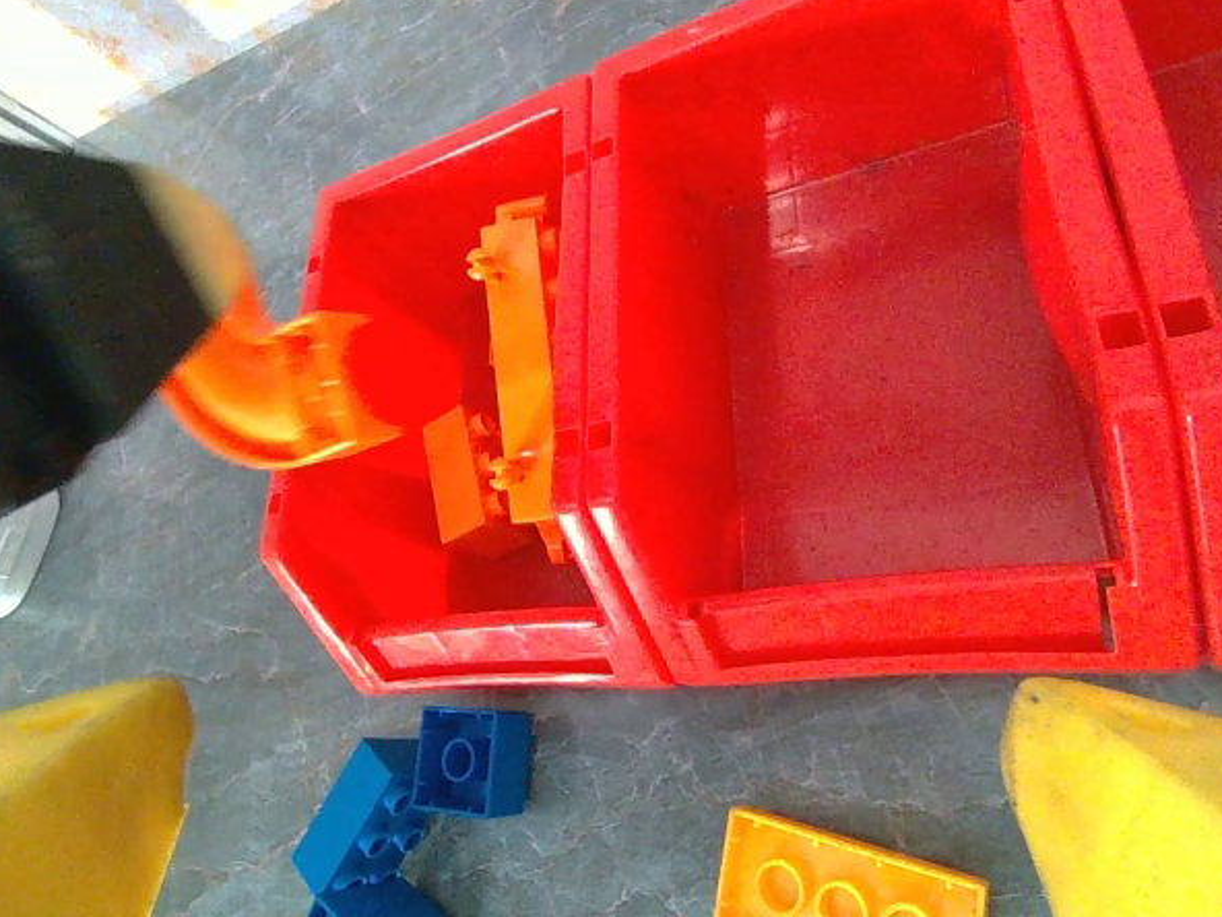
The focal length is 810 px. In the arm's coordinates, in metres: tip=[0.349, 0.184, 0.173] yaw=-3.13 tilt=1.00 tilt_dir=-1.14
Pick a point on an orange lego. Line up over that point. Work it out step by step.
Orange lego: at (783, 870)
Where the gripper would land: (910, 749)
Offset right in the picture ≈ -0.034 m
Offset up in the picture ≈ -0.030 m
Picture right, in the arm's axes = (cos(yaw), sin(yaw)) = (cos(-3.13), sin(-3.13)) = (-1.000, -0.012)
Picture up, in the arm's axes = (-sin(yaw), cos(yaw)) = (0.012, -1.000)
Move = offset right * picture right + offset up * picture up = -0.034 * (-1.000, -0.012) + (-0.030) * (0.012, -1.000) = (0.034, 0.030) m
Target = tip + move = (0.349, 0.184) + (0.034, 0.030) = (0.383, 0.214) m
Distance to move = sqrt(0.034^2 + 0.030^2) = 0.045 m
Already lined up (within 0.02 m)? 0.045 >= 0.02, so no
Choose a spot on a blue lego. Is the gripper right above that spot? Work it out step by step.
Blue lego: at (475, 752)
Where the gripper would land: (910, 749)
Offset right in the picture ≈ -0.130 m
Offset up in the picture ≈ 0.001 m
Picture right, in the arm's axes = (cos(yaw), sin(yaw)) = (cos(-3.13), sin(-3.13)) = (-1.000, -0.012)
Picture up, in the arm's axes = (-sin(yaw), cos(yaw)) = (0.012, -1.000)
Move = offset right * picture right + offset up * picture up = -0.130 * (-1.000, -0.012) + 0.001 * (0.012, -1.000) = (0.130, 0.001) m
Target = tip + move = (0.349, 0.184) + (0.130, 0.001) = (0.479, 0.185) m
Distance to move = sqrt(0.130^2 + 0.001^2) = 0.130 m
Lined up (within 0.02 m)? 0.130 >= 0.02, so no
